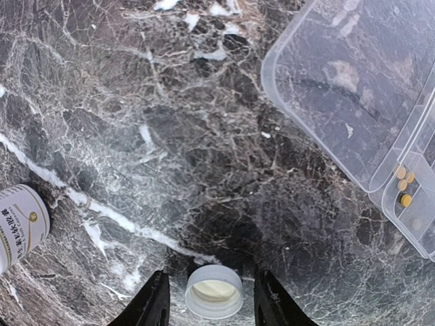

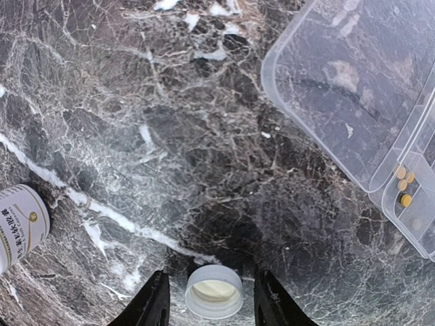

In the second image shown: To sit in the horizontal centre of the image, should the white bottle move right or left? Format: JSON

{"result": "right"}

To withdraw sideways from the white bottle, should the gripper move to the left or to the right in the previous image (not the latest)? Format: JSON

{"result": "right"}

